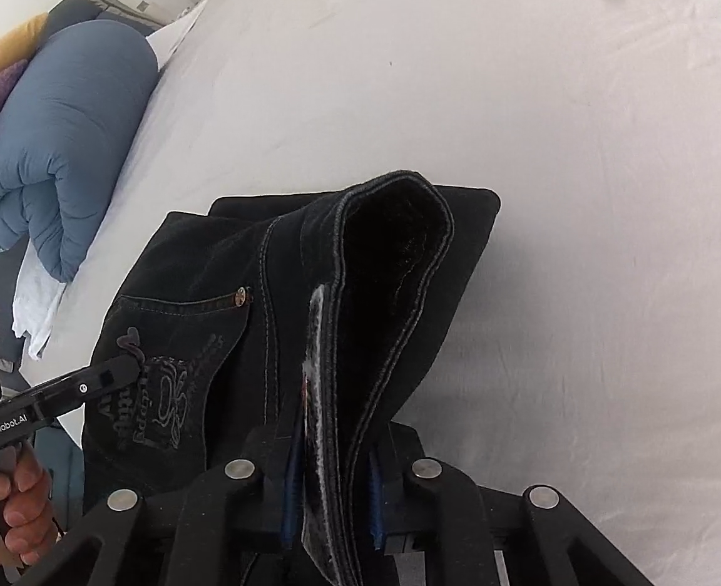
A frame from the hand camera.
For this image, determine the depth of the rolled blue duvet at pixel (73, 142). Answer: 67.6 cm, roughly.
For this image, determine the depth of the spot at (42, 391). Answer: 23.0 cm, roughly.
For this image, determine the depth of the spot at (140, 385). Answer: 28.0 cm, roughly.
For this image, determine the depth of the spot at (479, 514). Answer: 6.6 cm, roughly.
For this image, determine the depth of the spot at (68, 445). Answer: 97.2 cm, roughly.
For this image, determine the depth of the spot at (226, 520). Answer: 6.4 cm, roughly.
